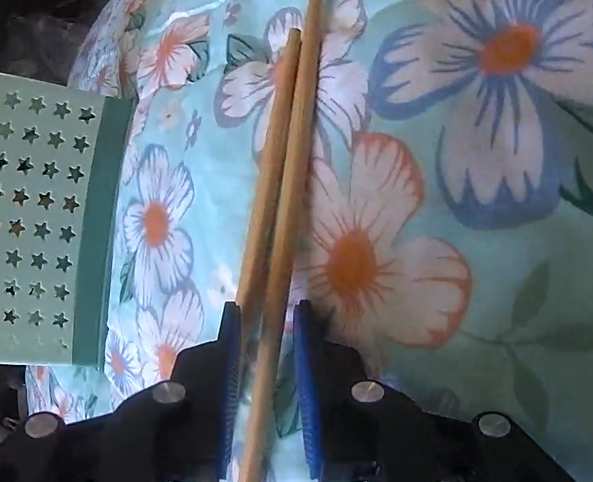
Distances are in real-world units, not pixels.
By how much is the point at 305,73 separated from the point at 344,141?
0.094 ft

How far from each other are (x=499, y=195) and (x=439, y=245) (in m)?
0.017

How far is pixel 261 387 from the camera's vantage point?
0.405 feet

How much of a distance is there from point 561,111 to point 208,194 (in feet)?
0.402

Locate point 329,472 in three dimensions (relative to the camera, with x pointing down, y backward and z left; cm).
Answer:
(4.4, -7.0, -0.7)

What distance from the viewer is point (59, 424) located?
0.066 metres

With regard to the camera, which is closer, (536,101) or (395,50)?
(536,101)

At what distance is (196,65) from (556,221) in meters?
0.169

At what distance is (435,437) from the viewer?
6.7cm

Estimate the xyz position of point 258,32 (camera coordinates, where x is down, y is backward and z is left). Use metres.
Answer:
(-0.084, -0.153, 0.014)

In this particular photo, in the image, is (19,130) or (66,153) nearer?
(19,130)

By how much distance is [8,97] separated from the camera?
18.6 centimetres

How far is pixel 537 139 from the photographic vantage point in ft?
0.247

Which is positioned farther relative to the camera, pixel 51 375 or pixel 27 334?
pixel 51 375

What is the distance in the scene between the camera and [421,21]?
0.322ft

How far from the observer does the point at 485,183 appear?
0.082 m

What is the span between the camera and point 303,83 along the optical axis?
0.123 meters

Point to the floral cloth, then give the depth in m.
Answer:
(568, 120), 0.070 m
